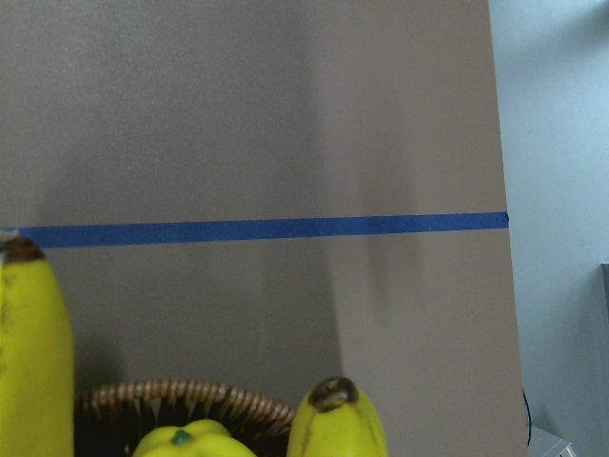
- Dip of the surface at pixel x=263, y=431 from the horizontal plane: 38°
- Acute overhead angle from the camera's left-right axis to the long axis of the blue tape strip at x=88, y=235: 3°
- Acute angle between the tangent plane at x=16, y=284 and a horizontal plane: 33°
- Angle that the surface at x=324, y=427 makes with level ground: 37°
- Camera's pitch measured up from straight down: 16°
